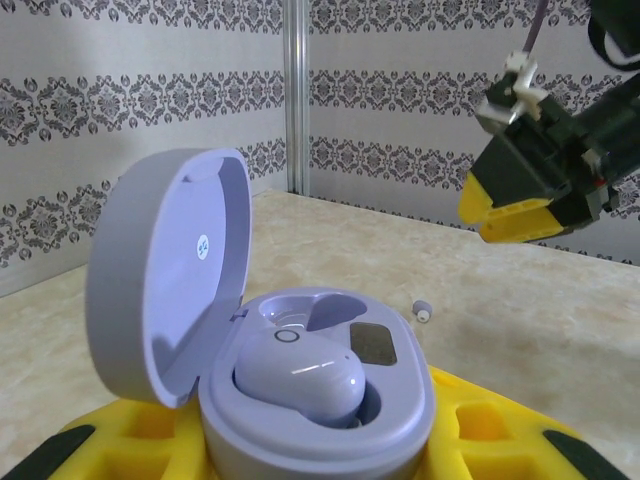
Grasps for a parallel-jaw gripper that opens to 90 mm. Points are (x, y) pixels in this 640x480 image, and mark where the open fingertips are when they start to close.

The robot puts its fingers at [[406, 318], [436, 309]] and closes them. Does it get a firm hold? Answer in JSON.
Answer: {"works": true}

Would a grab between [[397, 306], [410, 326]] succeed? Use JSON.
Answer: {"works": false, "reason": "misses"}

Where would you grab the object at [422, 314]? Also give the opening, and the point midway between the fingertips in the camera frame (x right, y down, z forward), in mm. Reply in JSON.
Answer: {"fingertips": [[406, 316], [438, 311]], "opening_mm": 38, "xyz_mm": [119, 77, 428]}

